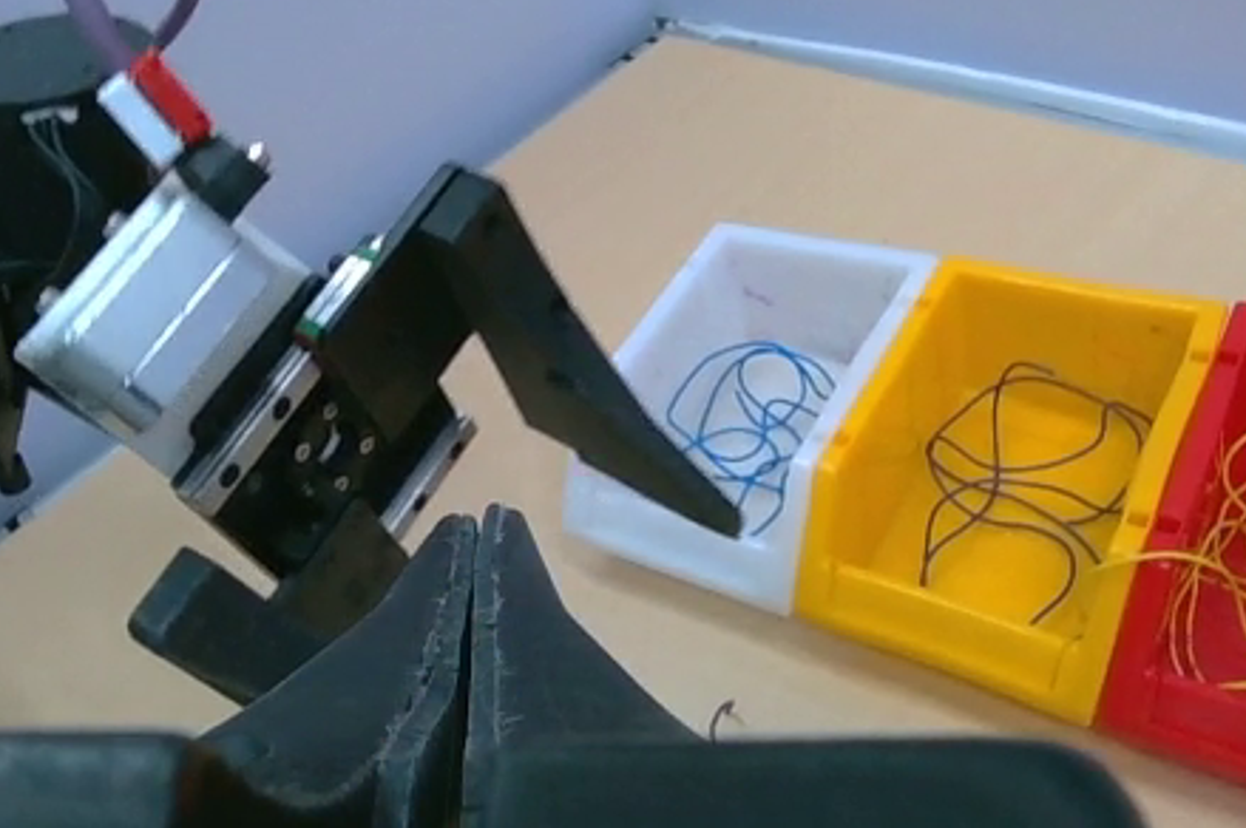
Stitching this image onto the left end of a panorama, would the white bin at 816,299 sit nearer the stitch line than the far edge?
Answer:
yes
Compared with the spot now at the image centre, does the yellow bin at 974,520 slip out of the picture later or earlier when the camera turns right?
Answer:
later
